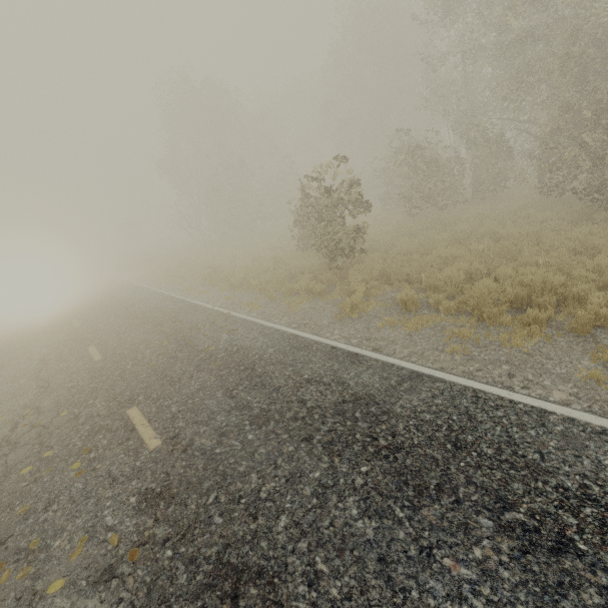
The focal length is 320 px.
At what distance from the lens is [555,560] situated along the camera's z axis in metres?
2.48

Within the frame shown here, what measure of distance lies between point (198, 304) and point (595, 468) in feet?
36.0

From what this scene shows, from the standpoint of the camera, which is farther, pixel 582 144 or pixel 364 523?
pixel 582 144

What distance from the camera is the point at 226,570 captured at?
2.89m

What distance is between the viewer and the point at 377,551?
9.13 feet

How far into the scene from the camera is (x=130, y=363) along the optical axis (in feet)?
25.3

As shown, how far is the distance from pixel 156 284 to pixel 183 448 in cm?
1464

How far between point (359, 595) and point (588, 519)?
2.00 metres

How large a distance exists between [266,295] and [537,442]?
325 inches

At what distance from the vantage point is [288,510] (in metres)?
3.30

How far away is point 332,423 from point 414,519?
158cm

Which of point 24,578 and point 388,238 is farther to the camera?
point 388,238

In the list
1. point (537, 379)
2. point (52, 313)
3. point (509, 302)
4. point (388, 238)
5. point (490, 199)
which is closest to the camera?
point (537, 379)

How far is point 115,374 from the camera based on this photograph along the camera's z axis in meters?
7.31

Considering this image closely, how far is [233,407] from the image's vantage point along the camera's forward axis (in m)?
5.16

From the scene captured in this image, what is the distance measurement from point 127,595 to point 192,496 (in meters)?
0.96

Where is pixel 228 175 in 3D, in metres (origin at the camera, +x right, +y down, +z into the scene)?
(-6.06, -10.36, 25.64)

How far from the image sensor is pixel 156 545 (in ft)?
10.7

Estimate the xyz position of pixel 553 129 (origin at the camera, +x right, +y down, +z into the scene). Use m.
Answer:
(9.84, -6.90, 12.65)

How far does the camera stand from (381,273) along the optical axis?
10330 mm

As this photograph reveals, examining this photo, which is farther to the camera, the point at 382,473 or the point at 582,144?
the point at 582,144

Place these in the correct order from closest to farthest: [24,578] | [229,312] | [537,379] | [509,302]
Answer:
[24,578]
[537,379]
[509,302]
[229,312]

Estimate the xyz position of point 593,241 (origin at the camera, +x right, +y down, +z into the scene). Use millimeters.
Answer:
(7432, -1609, 8277)
